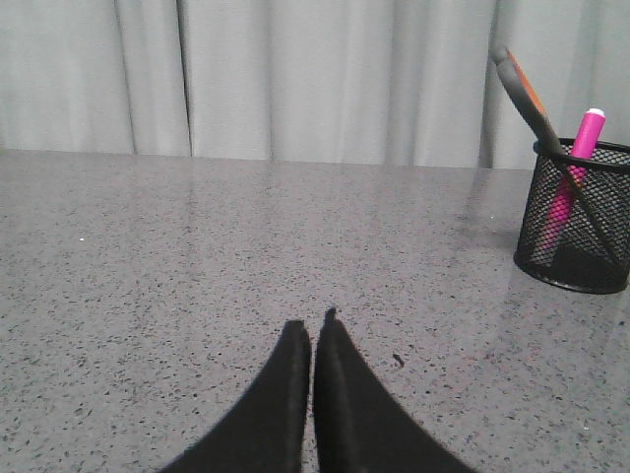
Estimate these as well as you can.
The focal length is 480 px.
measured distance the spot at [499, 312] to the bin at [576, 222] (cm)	8.9
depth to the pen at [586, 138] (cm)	37.7
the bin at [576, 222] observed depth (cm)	34.6
